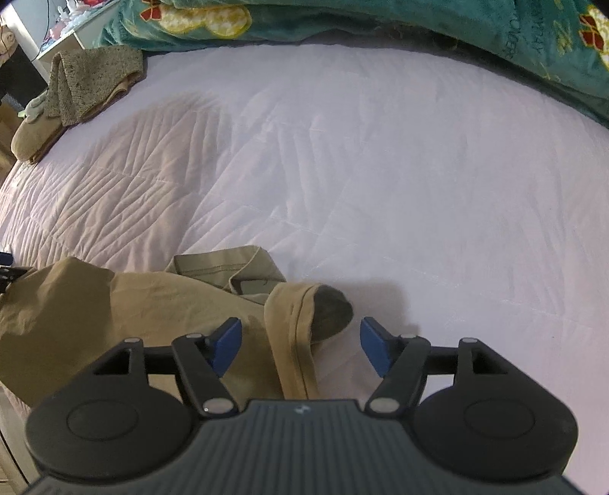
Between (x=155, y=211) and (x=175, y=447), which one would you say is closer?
(x=175, y=447)

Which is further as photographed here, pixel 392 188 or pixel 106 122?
pixel 106 122

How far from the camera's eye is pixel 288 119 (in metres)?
0.328

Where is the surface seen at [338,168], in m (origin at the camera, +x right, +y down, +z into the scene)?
(0.039, -0.096, 0.289)

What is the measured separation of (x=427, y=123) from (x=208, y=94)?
1.065 ft

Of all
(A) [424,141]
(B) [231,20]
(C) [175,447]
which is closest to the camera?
(C) [175,447]

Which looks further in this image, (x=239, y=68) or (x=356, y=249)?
(x=239, y=68)

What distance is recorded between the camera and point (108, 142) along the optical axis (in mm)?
358

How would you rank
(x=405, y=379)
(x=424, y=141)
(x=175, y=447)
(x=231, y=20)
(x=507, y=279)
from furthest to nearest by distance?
(x=231, y=20) → (x=424, y=141) → (x=507, y=279) → (x=405, y=379) → (x=175, y=447)

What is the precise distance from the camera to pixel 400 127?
304 millimetres

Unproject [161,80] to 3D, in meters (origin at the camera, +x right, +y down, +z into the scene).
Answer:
(-0.267, -0.334, 0.407)

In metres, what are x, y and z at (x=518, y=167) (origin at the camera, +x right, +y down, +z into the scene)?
(0.273, -0.114, 0.265)

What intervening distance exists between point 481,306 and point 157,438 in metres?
0.258

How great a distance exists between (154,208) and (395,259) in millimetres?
271

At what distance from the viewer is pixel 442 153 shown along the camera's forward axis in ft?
0.927

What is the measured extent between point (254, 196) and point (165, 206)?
110 mm

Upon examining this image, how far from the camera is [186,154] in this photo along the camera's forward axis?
32.6cm

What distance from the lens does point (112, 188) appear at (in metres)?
0.317

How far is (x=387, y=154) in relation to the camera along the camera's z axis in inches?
11.39

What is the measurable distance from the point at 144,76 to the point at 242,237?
1.510ft

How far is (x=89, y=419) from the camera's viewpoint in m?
0.042

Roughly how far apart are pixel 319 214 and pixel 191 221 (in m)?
0.137

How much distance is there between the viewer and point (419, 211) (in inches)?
10.20
